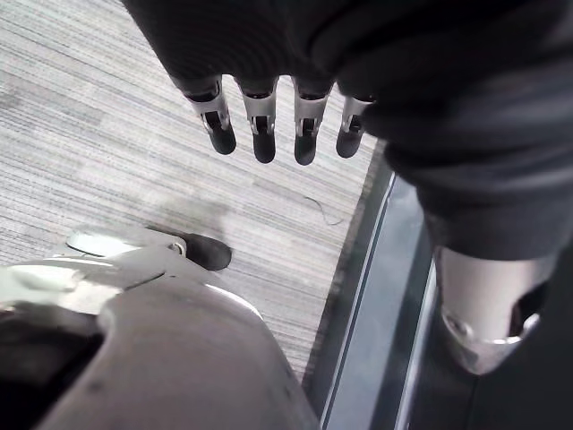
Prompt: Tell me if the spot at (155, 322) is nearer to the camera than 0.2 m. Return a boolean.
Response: true

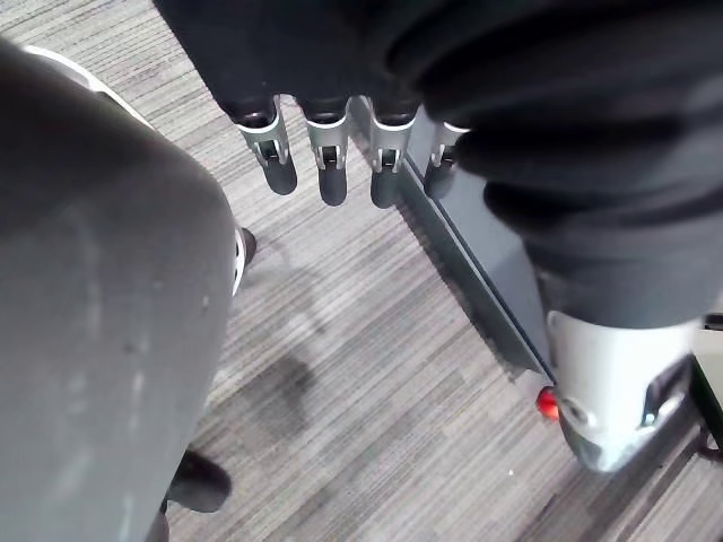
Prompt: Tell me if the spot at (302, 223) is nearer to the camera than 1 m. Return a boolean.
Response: true

